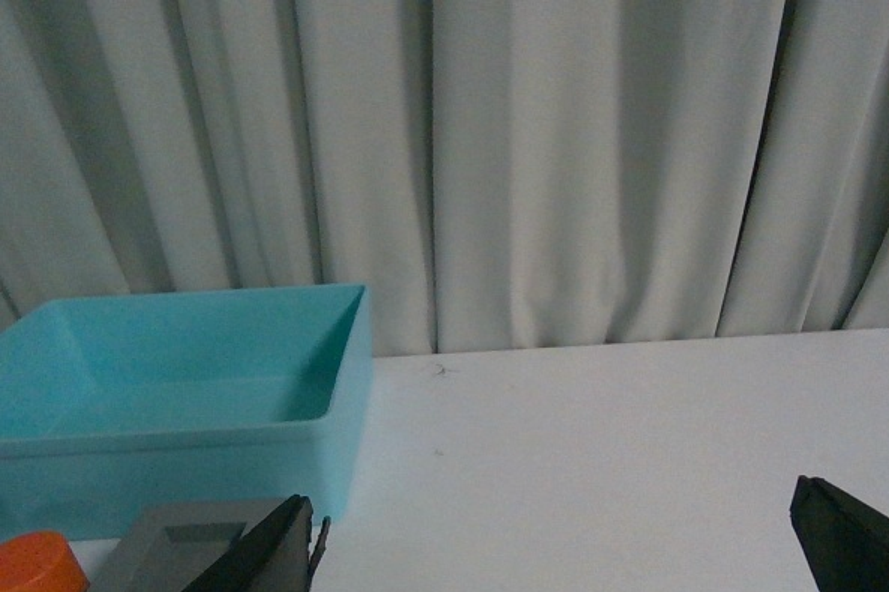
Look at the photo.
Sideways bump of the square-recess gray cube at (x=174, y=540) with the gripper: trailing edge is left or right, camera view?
right
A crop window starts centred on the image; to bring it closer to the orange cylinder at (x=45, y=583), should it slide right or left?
left
